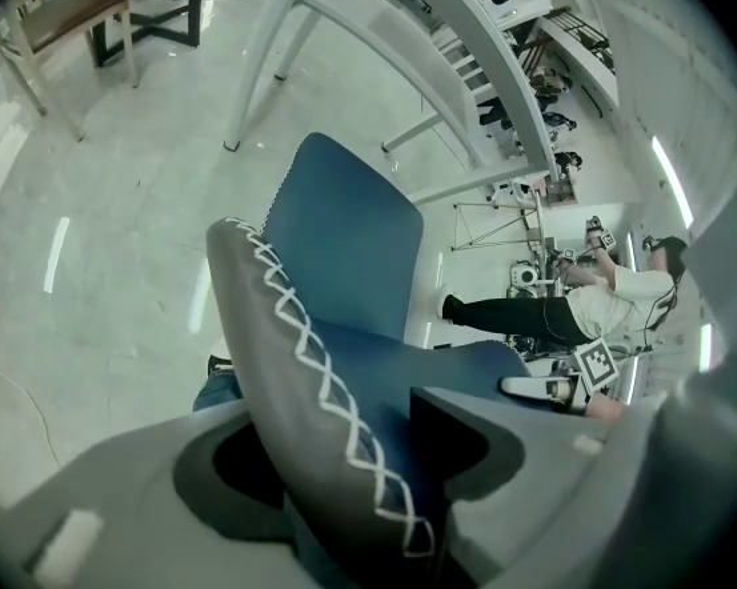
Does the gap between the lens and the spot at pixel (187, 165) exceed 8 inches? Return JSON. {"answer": true}
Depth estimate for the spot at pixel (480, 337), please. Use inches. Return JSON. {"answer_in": 81.5}
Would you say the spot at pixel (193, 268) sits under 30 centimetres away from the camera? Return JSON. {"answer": false}
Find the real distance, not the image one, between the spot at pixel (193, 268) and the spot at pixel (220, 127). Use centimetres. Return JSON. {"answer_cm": 55.5}
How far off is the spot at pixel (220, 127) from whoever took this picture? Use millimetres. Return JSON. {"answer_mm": 507}
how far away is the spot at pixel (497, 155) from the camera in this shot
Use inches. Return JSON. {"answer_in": 106.8}
